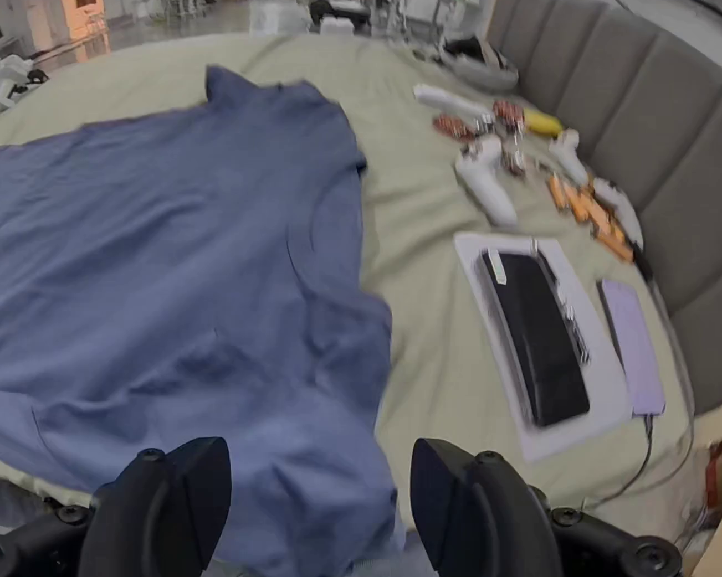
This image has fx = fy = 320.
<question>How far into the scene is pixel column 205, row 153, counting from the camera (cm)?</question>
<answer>Estimated at 31.2 centimeters.</answer>
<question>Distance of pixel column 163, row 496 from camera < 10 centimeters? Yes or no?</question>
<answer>Yes.</answer>
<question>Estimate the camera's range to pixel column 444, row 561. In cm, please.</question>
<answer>Approximately 6.8 centimeters.</answer>
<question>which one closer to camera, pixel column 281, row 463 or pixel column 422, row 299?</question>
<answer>Going with pixel column 281, row 463.</answer>
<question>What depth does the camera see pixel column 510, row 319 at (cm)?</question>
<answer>It's roughly 23.8 centimeters from the lens.</answer>
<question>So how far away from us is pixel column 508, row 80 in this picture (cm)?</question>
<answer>Approximately 58.4 centimeters.</answer>
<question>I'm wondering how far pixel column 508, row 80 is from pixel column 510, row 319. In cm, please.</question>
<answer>Estimated: 65.3 centimeters.</answer>
